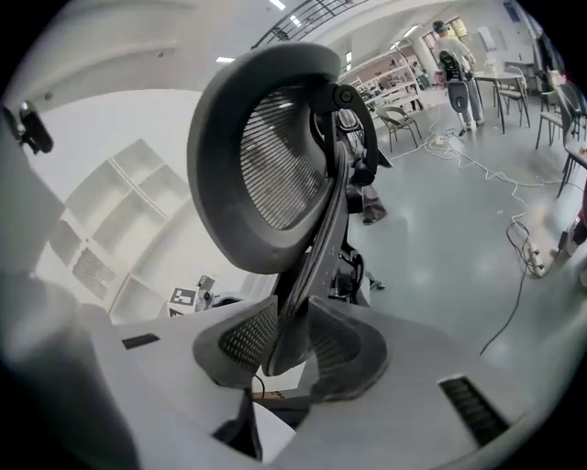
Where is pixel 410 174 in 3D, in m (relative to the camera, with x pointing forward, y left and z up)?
(1.326, -1.397, 0.682)

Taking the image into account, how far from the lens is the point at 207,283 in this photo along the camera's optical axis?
0.84 meters

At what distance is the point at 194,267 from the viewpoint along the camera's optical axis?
891 millimetres

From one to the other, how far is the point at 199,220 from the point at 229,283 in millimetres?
611

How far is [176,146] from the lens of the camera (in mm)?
889

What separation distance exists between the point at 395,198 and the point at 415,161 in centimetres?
76.1

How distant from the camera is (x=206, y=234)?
3.318 ft

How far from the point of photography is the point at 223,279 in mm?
811

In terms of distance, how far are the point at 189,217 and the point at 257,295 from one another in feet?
2.68

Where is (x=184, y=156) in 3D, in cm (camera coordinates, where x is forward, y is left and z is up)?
(93.9, 96.9, 65.5)

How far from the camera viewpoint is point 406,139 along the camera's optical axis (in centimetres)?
170.4

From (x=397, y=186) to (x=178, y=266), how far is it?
226.3cm

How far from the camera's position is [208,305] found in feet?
0.85

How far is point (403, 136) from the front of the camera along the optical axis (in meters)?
1.82

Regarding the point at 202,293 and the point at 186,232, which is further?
the point at 186,232

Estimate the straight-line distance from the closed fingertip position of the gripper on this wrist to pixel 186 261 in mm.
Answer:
1104

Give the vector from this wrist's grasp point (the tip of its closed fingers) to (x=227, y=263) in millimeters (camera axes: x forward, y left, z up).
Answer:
(827, 488, -186)

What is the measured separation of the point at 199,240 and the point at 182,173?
52.4 cm

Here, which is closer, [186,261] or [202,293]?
[202,293]

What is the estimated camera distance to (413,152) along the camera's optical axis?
1477mm

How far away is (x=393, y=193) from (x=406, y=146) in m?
1.13

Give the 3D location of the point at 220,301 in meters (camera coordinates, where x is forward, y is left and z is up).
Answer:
(0.287, 0.178, -0.168)
